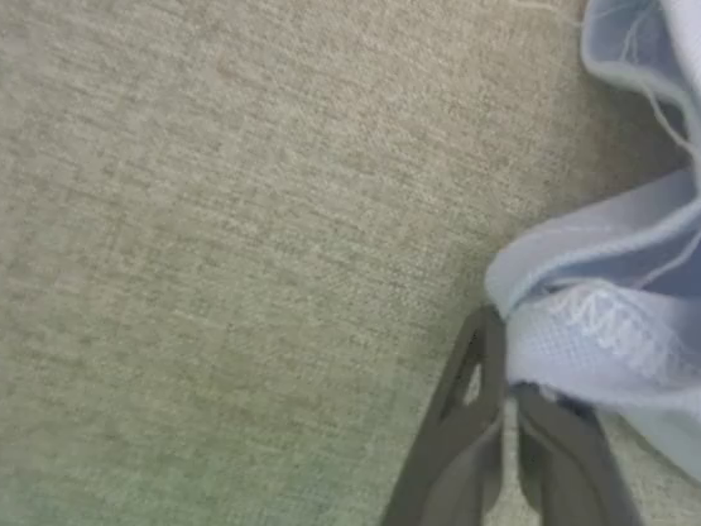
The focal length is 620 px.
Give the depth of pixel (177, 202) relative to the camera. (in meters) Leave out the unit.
0.110
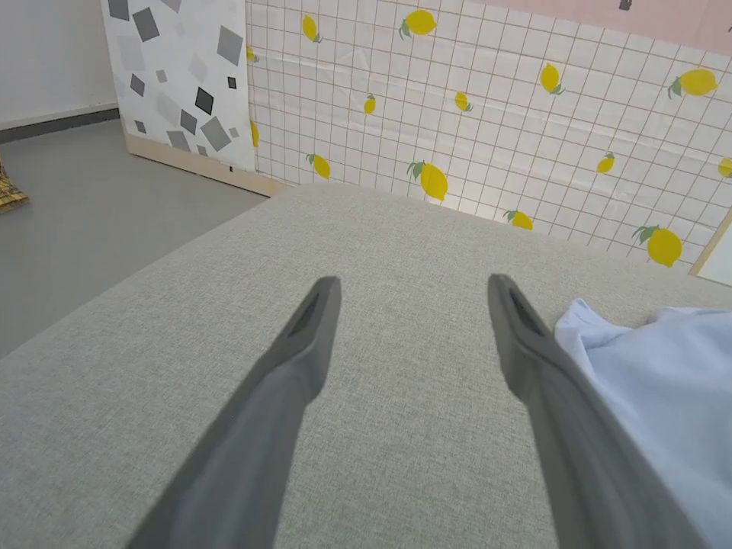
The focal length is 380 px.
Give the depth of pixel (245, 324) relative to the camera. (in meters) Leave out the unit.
0.277
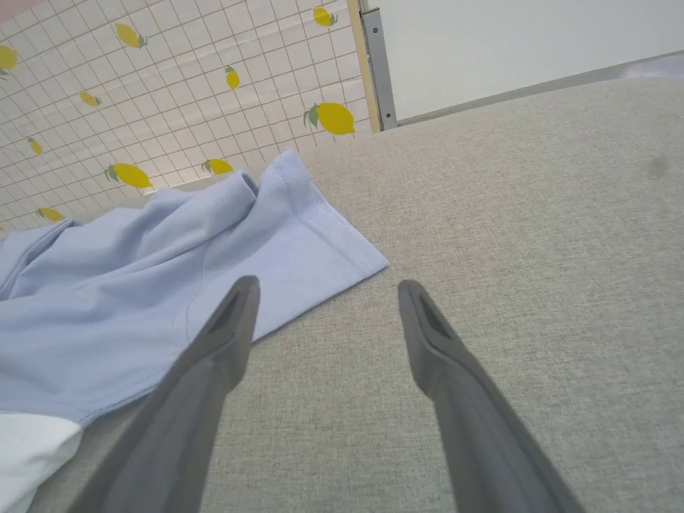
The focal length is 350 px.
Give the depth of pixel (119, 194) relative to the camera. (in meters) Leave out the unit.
0.974
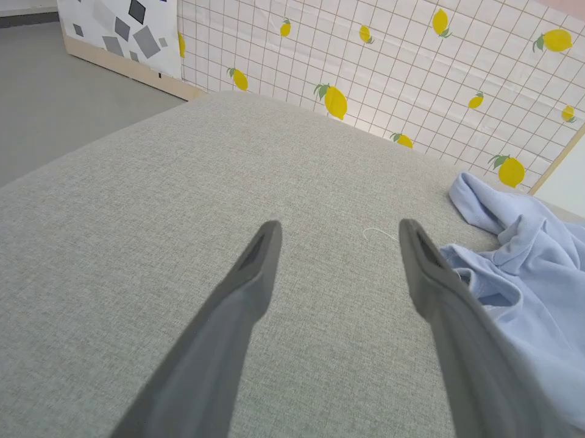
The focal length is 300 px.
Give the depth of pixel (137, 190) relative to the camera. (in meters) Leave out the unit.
0.268
